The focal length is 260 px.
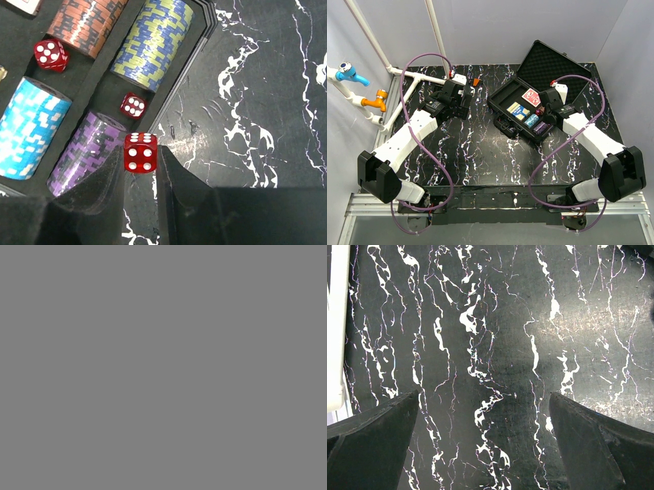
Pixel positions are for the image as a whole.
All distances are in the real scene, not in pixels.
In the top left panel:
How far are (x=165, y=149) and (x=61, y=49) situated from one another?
10.8cm

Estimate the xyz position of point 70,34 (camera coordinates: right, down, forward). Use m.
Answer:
(-0.063, -0.060, 0.172)

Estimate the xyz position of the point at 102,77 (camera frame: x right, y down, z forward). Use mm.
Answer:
(-47, -35, 198)

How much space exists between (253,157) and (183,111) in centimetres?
9.2

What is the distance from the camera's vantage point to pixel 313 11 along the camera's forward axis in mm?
278

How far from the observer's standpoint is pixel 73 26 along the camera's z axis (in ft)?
0.565

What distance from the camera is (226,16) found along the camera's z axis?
0.262 metres

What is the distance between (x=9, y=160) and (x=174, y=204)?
146mm

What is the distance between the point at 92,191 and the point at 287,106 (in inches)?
10.19

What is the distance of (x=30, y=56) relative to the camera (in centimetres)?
18.5

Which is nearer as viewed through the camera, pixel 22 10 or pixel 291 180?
pixel 22 10

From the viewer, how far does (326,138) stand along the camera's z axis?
30.1 cm

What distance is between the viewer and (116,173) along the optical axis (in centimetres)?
10.8

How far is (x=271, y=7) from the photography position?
269 millimetres

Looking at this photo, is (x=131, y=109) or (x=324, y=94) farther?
(x=324, y=94)

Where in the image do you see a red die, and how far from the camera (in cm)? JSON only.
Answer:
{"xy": [141, 152], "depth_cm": 13.8}

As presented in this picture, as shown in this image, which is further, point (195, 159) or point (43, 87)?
point (195, 159)

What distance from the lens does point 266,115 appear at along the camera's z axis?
11.19 inches
